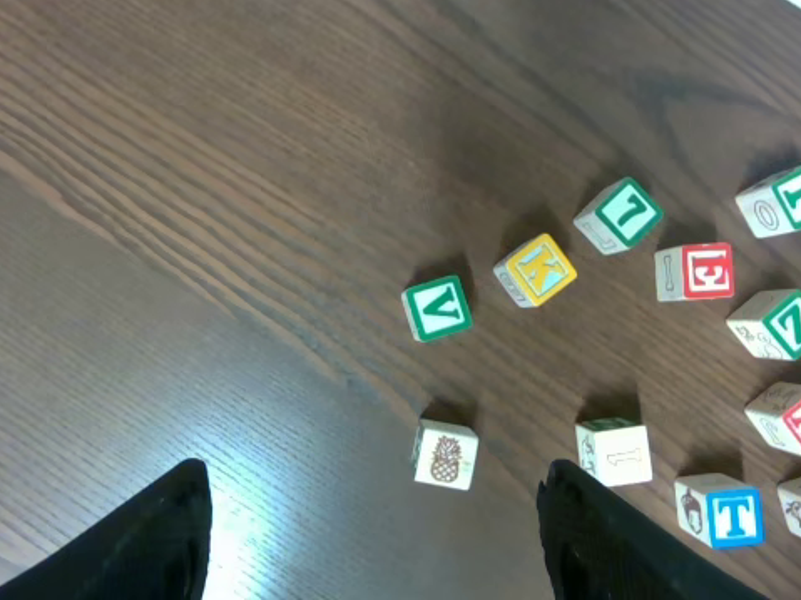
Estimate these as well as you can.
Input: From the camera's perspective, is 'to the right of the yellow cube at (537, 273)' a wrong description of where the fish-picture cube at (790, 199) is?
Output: no
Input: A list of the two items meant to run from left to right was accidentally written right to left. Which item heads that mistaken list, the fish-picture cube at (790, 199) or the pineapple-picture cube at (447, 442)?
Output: the fish-picture cube
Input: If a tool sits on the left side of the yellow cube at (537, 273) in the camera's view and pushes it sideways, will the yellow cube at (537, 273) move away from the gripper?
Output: yes
